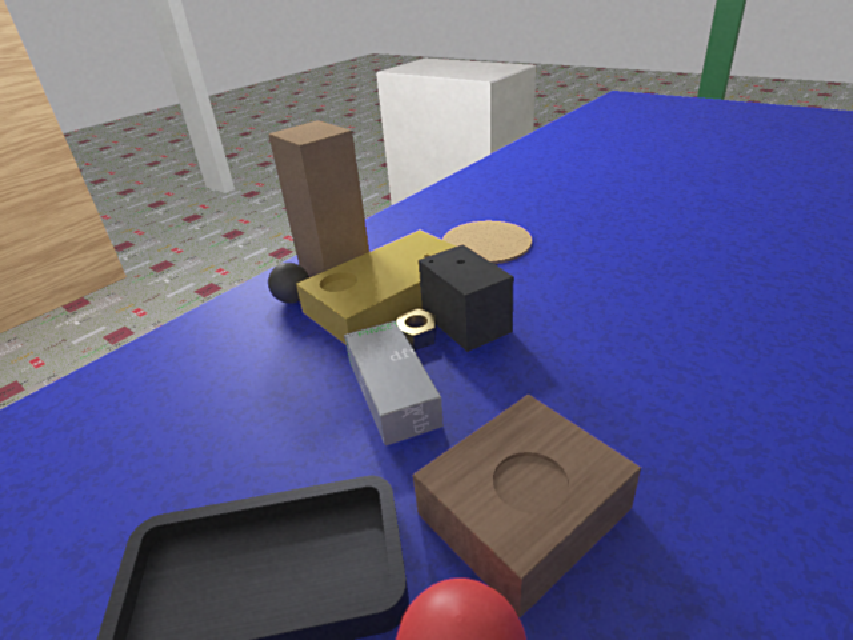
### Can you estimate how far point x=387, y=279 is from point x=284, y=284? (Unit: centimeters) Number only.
9.7

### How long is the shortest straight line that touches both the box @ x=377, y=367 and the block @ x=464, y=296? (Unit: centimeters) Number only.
4.4

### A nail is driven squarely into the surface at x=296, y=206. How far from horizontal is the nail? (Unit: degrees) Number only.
0

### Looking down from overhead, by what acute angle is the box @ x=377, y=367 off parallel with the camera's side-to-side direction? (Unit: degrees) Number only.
69

